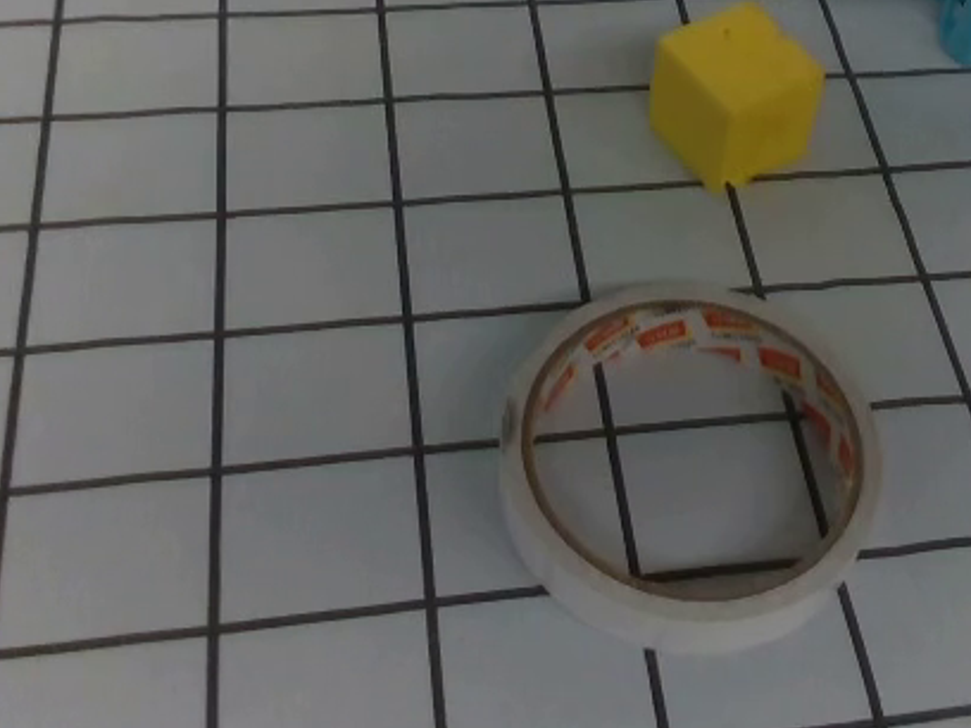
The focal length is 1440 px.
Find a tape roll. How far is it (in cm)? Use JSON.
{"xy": [677, 317], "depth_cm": 38.4}
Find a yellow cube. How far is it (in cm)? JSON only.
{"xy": [736, 91], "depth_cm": 41.0}
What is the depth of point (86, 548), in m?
0.34
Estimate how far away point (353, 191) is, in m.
0.42
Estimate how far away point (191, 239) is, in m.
0.40
